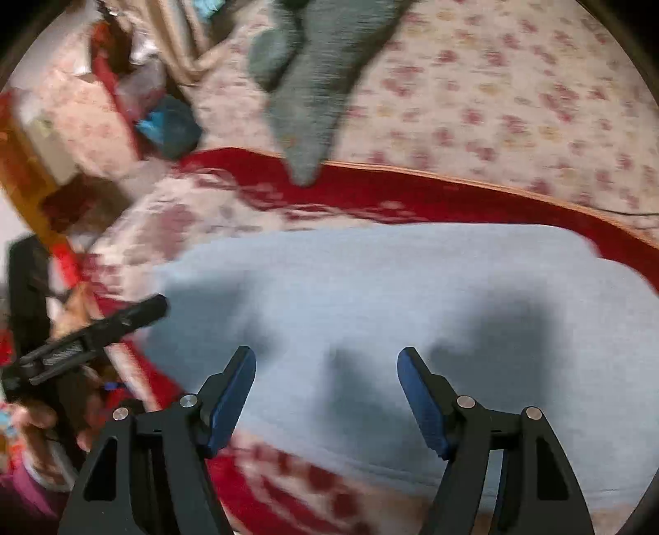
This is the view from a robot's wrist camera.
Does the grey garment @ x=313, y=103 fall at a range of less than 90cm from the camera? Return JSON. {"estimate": true}
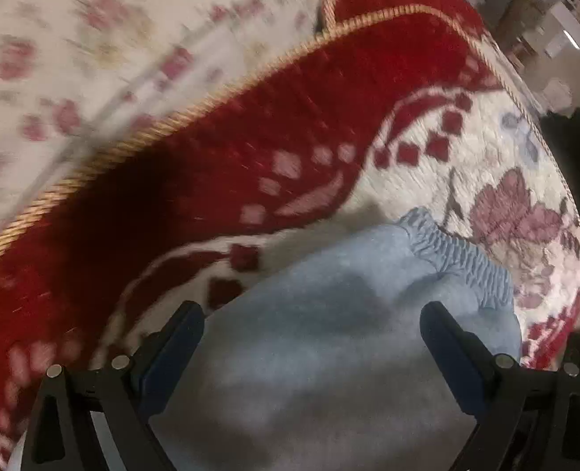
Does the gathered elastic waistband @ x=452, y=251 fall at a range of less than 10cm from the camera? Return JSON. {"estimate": false}
